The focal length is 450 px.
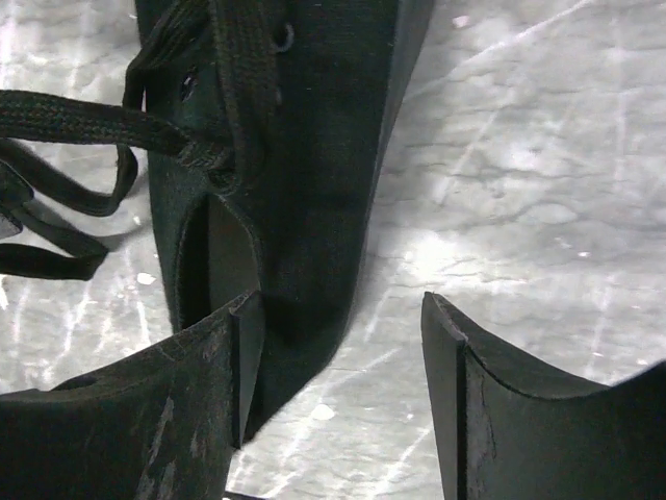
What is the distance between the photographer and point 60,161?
0.200 meters

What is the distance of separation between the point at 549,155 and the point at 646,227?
45mm

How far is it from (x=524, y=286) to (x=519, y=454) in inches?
5.06

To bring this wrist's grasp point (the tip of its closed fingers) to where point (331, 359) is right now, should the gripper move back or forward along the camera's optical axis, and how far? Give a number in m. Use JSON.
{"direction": "forward", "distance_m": 0.061}

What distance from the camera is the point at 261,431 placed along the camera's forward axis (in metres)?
0.239

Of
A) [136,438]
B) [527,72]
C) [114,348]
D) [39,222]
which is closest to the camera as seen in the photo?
[136,438]

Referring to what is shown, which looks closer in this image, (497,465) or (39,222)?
(497,465)

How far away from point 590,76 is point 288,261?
0.117m

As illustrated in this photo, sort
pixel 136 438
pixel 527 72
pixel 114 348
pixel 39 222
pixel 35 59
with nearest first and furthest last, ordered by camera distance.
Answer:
pixel 136 438
pixel 527 72
pixel 35 59
pixel 39 222
pixel 114 348

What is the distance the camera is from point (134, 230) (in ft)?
0.677

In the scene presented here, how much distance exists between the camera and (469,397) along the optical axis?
84mm

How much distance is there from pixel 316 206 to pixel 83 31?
0.385ft

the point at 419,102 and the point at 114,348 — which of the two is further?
the point at 114,348

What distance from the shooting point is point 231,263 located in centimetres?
16.2

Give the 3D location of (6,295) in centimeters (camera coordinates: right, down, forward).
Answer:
(-16.7, 2.3, 24.0)

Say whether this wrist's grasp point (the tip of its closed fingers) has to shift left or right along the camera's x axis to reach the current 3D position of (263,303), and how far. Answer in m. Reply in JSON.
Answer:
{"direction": "left", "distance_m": 0.027}

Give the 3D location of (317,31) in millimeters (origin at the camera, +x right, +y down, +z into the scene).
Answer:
(-4, -58, 120)

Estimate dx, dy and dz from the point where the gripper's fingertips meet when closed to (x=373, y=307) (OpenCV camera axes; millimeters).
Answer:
(14, 7, 46)

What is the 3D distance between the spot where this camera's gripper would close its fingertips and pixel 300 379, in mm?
56

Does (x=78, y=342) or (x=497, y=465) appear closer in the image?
(x=497, y=465)

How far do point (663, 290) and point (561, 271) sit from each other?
39 mm

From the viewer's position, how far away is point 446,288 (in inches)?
7.24

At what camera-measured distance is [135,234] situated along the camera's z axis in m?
0.207

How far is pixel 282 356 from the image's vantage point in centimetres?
17.3

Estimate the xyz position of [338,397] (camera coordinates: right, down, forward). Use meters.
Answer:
(0.003, 0.071, 0.219)

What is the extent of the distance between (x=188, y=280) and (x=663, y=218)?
0.172 meters

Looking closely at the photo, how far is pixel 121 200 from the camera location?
0.659 feet
